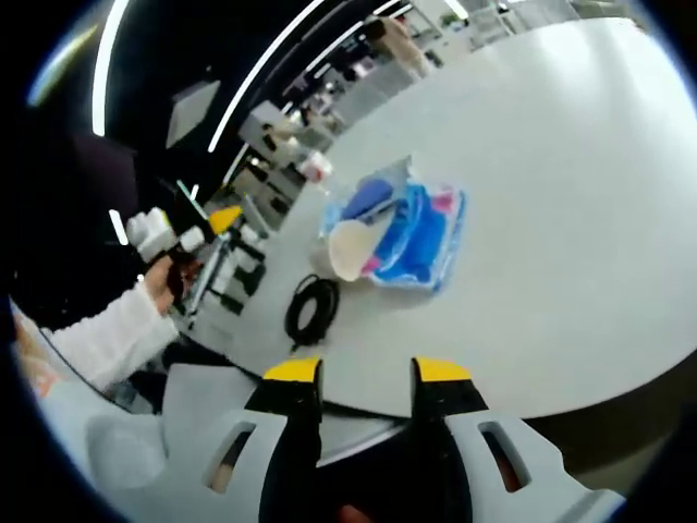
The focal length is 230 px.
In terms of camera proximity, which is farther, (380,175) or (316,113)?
(316,113)

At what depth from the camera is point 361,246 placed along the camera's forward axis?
0.288 m

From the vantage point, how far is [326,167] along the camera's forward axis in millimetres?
470

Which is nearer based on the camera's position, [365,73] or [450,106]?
[450,106]

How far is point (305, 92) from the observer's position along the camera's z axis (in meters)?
2.997

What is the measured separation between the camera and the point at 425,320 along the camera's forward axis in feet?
0.639

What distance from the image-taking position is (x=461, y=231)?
222 mm

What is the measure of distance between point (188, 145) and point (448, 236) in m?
4.719

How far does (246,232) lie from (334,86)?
2.730 metres

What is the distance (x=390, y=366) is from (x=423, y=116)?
557 mm

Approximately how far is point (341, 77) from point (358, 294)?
3.832 m

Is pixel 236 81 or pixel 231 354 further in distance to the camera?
pixel 236 81

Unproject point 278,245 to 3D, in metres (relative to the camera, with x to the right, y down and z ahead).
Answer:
(-0.249, -0.028, 0.665)

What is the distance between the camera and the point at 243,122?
3.416m

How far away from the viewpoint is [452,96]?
44.9 cm

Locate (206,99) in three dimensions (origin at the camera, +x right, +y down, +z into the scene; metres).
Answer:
(-2.391, -2.406, 2.356)

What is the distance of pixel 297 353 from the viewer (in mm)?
296

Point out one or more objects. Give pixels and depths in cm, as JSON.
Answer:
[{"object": "paper cup", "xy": [349, 248], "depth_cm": 27.9}]
